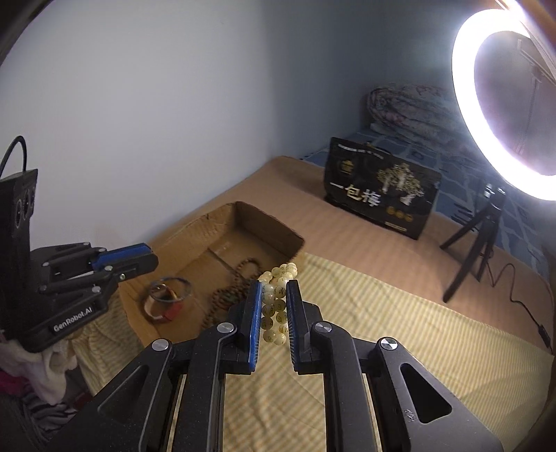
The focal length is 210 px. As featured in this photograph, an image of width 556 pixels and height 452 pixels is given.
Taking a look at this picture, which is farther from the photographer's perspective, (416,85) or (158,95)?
(416,85)

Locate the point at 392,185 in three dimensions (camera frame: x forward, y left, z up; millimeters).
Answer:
(345, -220, 85)

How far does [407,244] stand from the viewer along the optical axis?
35.8 centimetres

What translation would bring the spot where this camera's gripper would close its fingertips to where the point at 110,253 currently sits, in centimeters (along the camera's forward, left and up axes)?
(2.1, 14.6, 1.7)

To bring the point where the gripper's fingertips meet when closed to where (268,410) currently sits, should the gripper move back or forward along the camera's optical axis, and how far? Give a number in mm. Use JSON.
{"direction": "forward", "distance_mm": 55}

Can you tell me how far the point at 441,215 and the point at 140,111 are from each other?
69.6 cm

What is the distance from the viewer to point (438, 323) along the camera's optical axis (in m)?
0.23

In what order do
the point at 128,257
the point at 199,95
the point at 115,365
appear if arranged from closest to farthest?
the point at 128,257 < the point at 115,365 < the point at 199,95

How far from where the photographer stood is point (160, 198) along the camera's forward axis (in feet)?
1.35

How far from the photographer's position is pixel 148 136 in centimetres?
33.2

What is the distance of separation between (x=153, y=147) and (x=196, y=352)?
41.3 cm

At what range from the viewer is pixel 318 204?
464 millimetres

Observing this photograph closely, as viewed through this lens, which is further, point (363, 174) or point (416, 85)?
point (416, 85)

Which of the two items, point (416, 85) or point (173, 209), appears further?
point (416, 85)

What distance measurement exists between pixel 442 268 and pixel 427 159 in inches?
24.44

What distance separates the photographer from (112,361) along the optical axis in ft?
0.71

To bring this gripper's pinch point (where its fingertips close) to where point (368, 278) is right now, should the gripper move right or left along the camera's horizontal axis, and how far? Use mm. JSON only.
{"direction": "right", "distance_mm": 150}

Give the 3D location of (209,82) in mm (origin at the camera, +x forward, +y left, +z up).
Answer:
(365, 138, 320)

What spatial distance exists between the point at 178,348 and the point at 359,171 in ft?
1.34

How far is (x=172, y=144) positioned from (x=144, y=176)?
0.283ft

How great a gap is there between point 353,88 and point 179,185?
0.85 metres

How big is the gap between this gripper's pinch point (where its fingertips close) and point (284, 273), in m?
0.01

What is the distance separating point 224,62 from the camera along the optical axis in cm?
35.9

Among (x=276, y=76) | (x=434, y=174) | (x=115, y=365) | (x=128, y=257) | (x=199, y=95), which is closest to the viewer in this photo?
(x=128, y=257)

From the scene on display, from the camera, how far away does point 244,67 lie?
0.40 metres

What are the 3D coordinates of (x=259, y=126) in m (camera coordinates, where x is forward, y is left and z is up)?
(0.524, 0.037, 0.281)

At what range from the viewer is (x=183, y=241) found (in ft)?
1.10
